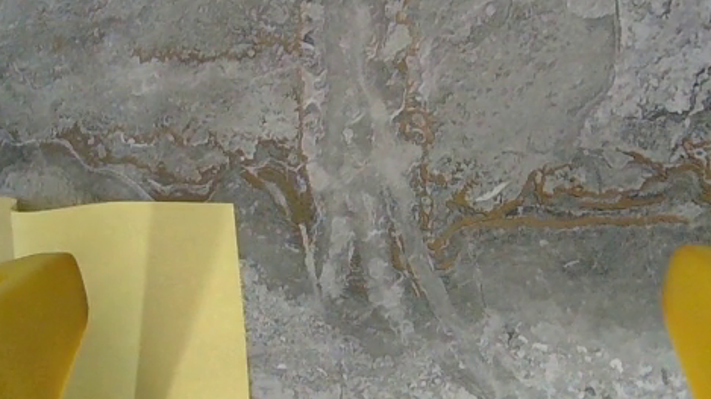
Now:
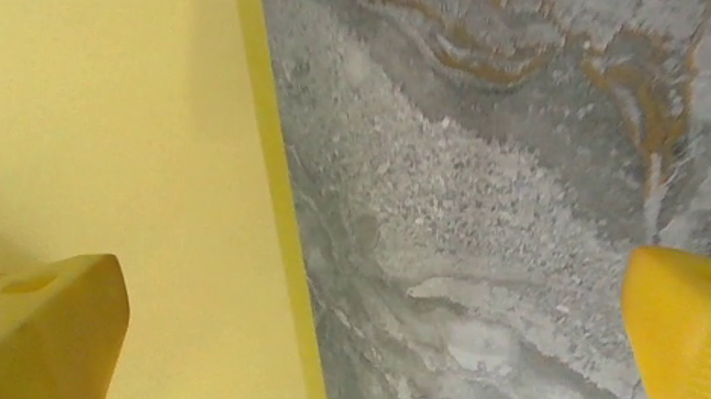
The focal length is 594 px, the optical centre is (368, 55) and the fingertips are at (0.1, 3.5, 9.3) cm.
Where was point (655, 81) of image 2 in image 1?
[287, 171]
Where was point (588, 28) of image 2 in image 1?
[240, 145]
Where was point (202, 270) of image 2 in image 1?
out of view
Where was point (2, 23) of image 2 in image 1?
out of view
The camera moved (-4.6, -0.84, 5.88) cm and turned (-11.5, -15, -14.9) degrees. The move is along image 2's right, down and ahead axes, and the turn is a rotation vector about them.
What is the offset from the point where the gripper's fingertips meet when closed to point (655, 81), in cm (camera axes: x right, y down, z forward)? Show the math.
In image 1: (287, 171)
Lens distortion: small
Without the rotation = (287, 171) rotated by (11.5, 15, 14.9) degrees = (431, 47)
Parallax in x = 431 - 655 = -224 px
Pixels from centre = 431 - 368 = 63 px
Depth = (focal length * move right - pixels from centre * move ahead) / parallax = (594 * (-4.6) - 63 * 5.88) / (-224) = (-2732.4 - 370.44) / (-224) = -3102.84 / (-224) = 13.9 cm
Right of the camera = (x - centre x) * depth / focal length = (655 - 368) * 13.9 / 594 = 6.7 cm
Down from the camera = (y - centre y) * depth / focal length = (81 - 55) * 13.9 / 594 = 0.6 cm
Offset = (right, down, depth) - fingertips = (6.7, 0.6, 13.9) - (0.1, 3.5, 9.3) = (6.6, -2.9, 4.6) cm
Between the fingers? no
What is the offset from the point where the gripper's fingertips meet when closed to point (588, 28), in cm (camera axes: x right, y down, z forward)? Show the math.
In image 1: (240, 145)
Lens distortion: small
Without the rotation = (240, 145) rotated by (11.5, 15, 14.9) degrees = (394, 10)
Parallax in x = 394 - 588 = -194 px
Pixels from centre = 394 - 368 = 26 px
Depth = (focal length * move right - pixels from centre * move ahead) / parallax = (594 * (-4.6) - 26 * 5.88) / (-194) = (-2732.4 - 152.88) / (-194) = -2885.28 / (-194) = 14.9 cm
Right of the camera = (x - centre x) * depth / focal length = (588 - 368) * 14.9 / 594 = 5.5 cm
Down from the camera = (y - centre y) * depth / focal length = (28 - 55) * 14.9 / 594 = -0.7 cm
Offset = (right, down, depth) - fingertips = (5.5, -0.7, 14.9) - (0.1, 3.5, 9.3) = (5.4, -4.2, 5.6) cm
Between the fingers? no
